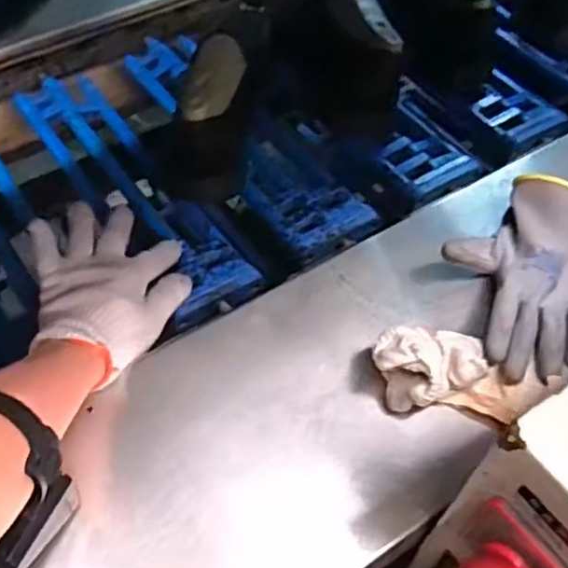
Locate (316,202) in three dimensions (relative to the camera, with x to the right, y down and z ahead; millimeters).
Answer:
(32, -80, 684)

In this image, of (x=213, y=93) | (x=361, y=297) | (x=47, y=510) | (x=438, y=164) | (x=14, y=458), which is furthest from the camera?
(x=438, y=164)

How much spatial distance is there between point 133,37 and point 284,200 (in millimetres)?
339

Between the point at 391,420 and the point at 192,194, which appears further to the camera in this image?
the point at 192,194

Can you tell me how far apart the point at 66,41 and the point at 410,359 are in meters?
0.61

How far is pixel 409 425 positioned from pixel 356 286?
133 mm

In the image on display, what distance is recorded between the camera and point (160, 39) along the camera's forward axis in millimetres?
869

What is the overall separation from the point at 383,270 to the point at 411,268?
25mm

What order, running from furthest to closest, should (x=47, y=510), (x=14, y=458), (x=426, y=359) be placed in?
(x=426, y=359)
(x=47, y=510)
(x=14, y=458)

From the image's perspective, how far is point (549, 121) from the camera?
0.78 m

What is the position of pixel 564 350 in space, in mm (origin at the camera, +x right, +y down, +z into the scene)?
(218, 52, 525)

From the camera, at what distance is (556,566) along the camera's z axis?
0.34 m

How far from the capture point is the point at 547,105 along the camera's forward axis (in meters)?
0.81

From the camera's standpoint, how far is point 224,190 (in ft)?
2.24

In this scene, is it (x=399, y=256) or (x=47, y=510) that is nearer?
(x=47, y=510)

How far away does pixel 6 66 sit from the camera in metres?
0.81

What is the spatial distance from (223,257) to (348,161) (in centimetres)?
18.9

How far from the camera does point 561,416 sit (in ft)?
1.11

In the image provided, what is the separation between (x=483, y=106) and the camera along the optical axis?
801mm

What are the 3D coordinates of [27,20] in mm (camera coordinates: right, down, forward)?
(-313, -318, 831)

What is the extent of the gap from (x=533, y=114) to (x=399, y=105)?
15.5cm

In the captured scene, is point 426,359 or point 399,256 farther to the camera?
point 399,256

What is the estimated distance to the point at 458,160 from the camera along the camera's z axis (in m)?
0.73
